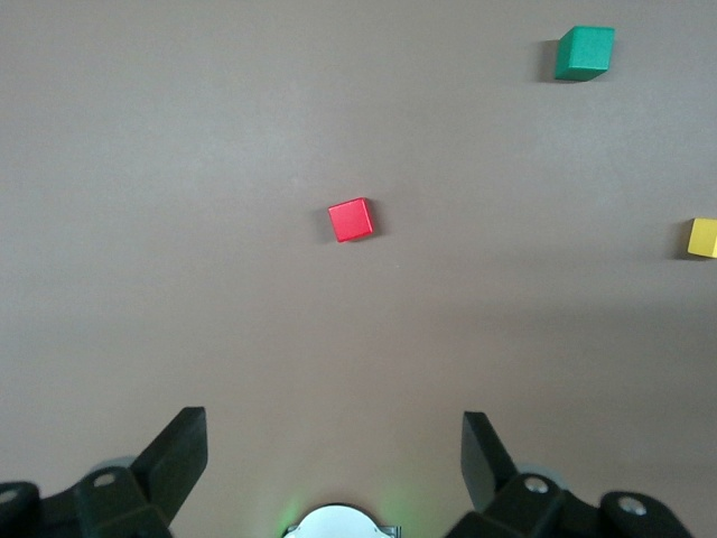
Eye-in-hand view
What gripper opening do I need for the green cube at <586, 45>? It measures about 61 mm.
Would the red block at <352, 223> make it through a 100 mm-wide passage? yes
Between the red block at <352, 223> and the green cube at <586, 45>, what's the distance? Estimated: 362 mm.
